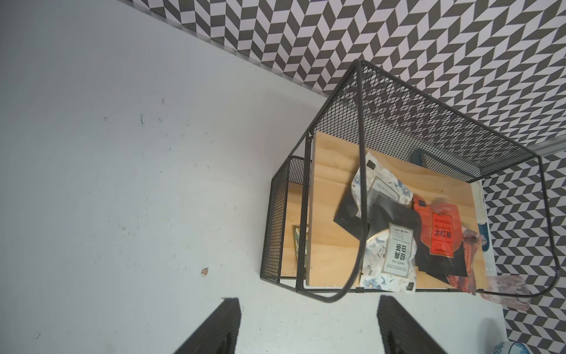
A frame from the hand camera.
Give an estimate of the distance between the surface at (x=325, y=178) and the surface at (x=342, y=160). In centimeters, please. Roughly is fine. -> 3
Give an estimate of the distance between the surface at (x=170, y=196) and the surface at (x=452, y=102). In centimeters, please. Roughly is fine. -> 63
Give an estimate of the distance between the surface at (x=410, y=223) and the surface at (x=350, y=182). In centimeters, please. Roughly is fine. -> 9
